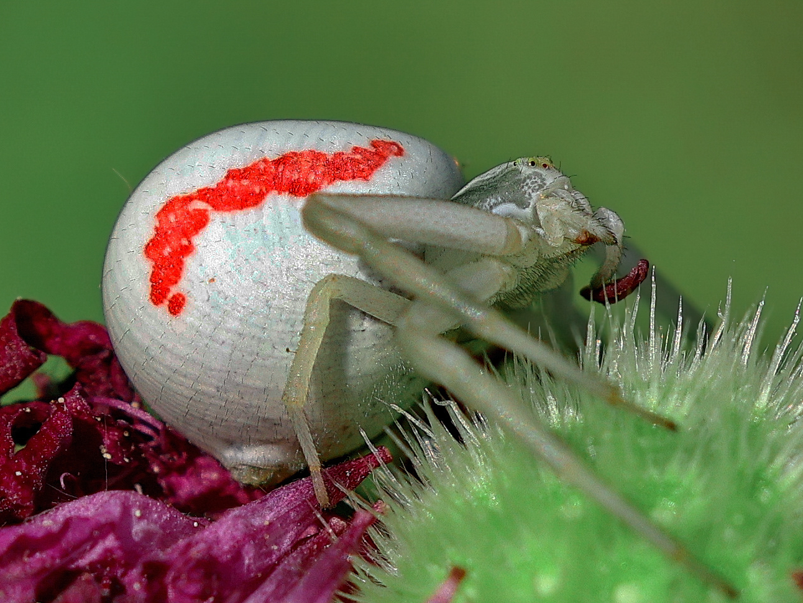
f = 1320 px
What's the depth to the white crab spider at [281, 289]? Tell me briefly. The estimated depth of the white crab spider at [281, 289] from the camera is 25 millimeters.
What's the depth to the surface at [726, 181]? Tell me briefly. The estimated depth of the surface at [726, 181] from the camera is 32 millimeters.
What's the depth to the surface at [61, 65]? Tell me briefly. The estimated depth of the surface at [61, 65] from the camera is 33 millimeters.
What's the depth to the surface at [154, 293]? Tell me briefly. The estimated depth of the surface at [154, 293] from the camera is 25 millimeters.
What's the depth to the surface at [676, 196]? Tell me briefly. The estimated depth of the surface at [676, 196] from the camera is 32 millimeters.
